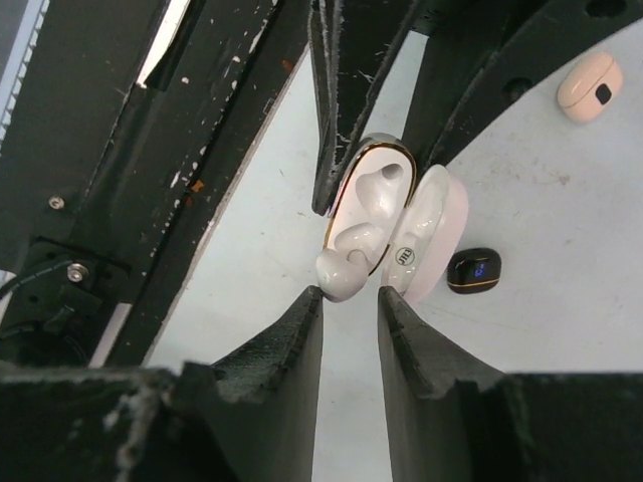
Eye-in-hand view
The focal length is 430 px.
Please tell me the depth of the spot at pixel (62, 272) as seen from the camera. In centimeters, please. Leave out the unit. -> 34.5
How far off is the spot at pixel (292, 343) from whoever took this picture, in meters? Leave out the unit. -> 0.093
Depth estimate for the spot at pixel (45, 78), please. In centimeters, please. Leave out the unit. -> 29.4
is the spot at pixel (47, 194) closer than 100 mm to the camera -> No
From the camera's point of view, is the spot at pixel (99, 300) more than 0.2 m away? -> Yes
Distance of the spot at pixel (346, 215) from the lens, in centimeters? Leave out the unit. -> 14.9
